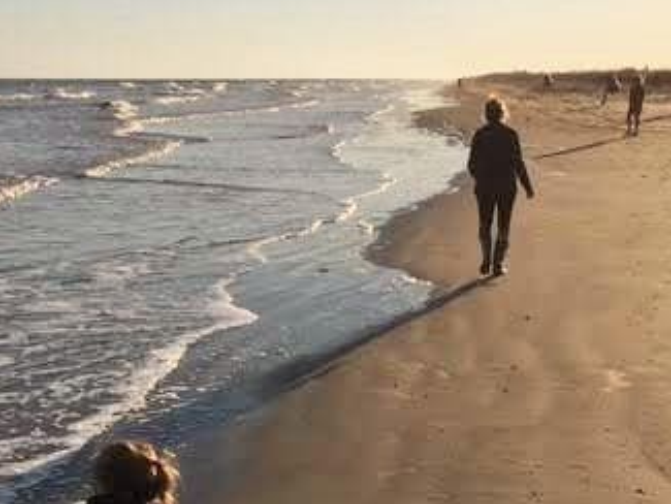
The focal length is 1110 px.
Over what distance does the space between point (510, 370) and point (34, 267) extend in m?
7.59

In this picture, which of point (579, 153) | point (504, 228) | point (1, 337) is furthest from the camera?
point (579, 153)

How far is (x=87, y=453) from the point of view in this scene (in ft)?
22.8

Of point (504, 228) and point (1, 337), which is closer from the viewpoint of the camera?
point (1, 337)

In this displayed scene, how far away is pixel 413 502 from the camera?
5.89m

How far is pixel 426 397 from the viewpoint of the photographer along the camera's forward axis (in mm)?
7818

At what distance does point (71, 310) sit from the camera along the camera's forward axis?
11.3 metres

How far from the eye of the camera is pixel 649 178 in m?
21.7

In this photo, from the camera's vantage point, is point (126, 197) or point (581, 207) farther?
point (126, 197)

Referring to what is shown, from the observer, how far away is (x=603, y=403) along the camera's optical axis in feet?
24.2

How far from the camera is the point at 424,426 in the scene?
7.17 m

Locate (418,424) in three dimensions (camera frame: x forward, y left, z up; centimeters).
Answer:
(723, -54, -113)

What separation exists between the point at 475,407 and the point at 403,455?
1.00 metres

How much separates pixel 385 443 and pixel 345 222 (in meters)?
10.7

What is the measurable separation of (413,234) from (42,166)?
1581 cm

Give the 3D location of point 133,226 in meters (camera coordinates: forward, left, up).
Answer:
(17.71, 3.17, 0.39)

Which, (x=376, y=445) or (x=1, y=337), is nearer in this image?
(x=376, y=445)

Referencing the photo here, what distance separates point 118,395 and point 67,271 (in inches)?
223

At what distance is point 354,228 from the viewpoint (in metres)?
16.8

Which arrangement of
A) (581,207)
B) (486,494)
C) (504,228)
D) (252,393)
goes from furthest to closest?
(581,207), (504,228), (252,393), (486,494)

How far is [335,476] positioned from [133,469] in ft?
9.75

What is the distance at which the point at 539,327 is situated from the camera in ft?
31.8

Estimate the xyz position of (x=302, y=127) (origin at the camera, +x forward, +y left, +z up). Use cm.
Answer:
(4745, 137, 522)
